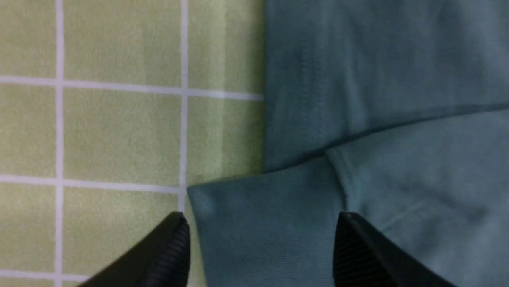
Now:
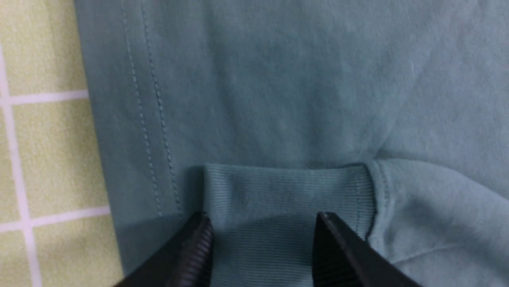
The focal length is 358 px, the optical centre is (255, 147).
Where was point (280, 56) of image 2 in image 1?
out of view
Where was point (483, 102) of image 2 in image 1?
out of view
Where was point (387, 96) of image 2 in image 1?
out of view
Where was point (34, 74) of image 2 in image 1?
out of view
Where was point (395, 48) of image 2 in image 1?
out of view
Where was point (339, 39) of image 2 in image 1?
out of view
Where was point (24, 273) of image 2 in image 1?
out of view
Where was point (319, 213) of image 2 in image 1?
on the gripper
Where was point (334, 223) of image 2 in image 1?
on the gripper
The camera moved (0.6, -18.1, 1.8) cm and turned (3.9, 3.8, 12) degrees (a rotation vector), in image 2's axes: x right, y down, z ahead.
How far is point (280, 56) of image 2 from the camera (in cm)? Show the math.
In image 1: out of view, so can't triangulate
Depth ≈ 12.7 cm
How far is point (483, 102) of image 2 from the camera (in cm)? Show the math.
In image 1: out of view, so can't triangulate
Depth ≈ 13.4 cm
